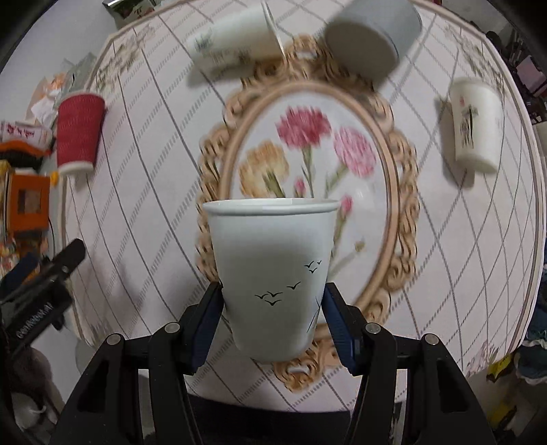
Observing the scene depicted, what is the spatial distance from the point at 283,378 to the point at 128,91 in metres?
0.48

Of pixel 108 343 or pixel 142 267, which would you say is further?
pixel 142 267

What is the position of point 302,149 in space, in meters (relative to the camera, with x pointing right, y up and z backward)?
(0.030, 0.082, -0.201)

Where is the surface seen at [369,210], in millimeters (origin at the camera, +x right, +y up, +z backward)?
(97, 21, -195)

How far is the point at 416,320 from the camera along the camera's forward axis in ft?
0.63

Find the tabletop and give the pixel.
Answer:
(462,240)

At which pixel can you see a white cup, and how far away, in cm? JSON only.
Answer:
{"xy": [271, 274], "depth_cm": 8.9}

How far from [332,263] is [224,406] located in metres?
0.27

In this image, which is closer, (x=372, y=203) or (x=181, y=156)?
(x=372, y=203)

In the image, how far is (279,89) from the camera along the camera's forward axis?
0.657 feet

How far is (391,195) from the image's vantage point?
191 mm

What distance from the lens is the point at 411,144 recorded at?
0.602 feet

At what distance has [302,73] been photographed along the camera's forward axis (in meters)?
0.20

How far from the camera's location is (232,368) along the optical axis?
224 millimetres

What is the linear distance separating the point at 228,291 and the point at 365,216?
6.11 inches

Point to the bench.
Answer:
[478,240]

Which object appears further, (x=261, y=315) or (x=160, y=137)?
(x=160, y=137)

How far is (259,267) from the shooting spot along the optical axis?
8.8 centimetres

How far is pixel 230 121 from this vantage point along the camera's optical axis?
0.21 meters

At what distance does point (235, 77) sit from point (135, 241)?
24.3 centimetres
